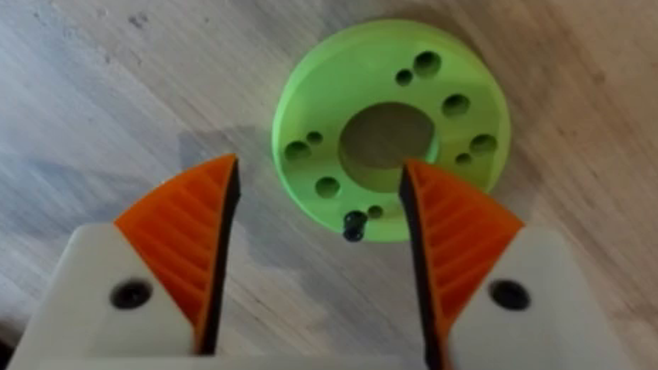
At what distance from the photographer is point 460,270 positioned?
13.7 centimetres

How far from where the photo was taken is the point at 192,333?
11.4 centimetres

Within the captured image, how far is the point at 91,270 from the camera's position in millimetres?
128

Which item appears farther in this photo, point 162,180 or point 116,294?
point 162,180

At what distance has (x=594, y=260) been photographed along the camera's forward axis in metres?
0.250

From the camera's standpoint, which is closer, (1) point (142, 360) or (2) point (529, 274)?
(1) point (142, 360)

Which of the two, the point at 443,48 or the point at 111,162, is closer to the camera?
the point at 443,48

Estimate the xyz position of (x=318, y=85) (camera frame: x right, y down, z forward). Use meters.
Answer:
(-0.004, -0.037, 0.190)

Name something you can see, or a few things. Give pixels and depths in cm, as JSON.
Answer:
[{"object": "small black screw", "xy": [352, 227], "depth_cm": 20.6}, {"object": "green disc", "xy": [443, 71], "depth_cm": 18.8}]

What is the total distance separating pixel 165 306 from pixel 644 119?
0.200 meters

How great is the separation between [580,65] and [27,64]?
22.4cm

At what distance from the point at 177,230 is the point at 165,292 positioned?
0.095ft

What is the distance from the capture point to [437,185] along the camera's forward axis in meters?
0.172

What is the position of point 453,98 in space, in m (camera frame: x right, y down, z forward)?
(0.048, -0.033, 0.201)

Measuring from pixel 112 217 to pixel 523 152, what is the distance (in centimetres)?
18.9

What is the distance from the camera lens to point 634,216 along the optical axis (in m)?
0.238

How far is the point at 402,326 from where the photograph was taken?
27.2 cm

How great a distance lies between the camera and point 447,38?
0.618 ft
